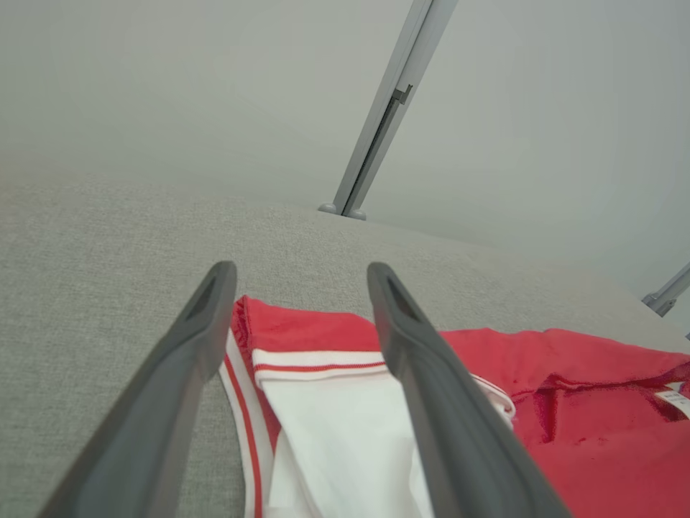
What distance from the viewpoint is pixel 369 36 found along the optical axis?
578 mm

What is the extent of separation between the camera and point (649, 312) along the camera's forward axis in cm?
53.4

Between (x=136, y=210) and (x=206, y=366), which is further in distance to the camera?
(x=136, y=210)

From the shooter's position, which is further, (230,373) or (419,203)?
(419,203)

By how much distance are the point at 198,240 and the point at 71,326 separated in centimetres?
12.3

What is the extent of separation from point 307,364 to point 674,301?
1426 mm

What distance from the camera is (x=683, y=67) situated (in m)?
0.714

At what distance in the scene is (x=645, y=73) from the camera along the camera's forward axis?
708 mm

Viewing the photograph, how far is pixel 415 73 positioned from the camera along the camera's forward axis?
0.632 m

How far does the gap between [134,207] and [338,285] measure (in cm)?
20.0

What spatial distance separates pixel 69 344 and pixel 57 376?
2.0 cm

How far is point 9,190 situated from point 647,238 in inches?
51.73

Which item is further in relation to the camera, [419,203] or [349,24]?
[419,203]

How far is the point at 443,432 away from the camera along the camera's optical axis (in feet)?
0.208

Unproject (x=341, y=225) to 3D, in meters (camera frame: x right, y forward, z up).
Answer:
(-0.004, 0.412, 0.039)

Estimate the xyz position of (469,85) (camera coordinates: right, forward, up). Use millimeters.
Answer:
(230, 663, 322)

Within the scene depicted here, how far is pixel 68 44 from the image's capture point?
489 millimetres

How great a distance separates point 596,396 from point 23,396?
1.230 ft

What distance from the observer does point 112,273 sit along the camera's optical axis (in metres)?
0.231

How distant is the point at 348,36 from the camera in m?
0.571

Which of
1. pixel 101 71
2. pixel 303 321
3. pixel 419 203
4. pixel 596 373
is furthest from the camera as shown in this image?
pixel 419 203

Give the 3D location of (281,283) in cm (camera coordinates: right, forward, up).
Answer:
(-5.1, 28.3, -2.0)

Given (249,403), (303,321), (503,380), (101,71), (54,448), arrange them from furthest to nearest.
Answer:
(101,71)
(503,380)
(303,321)
(249,403)
(54,448)
